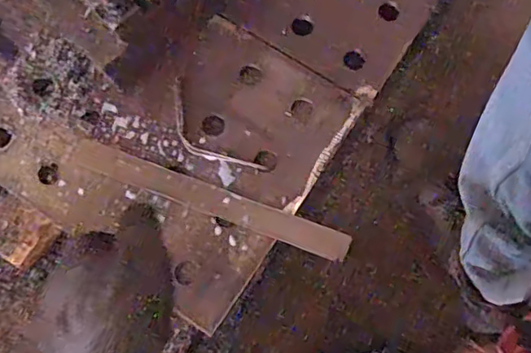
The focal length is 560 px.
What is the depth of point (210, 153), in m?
0.62
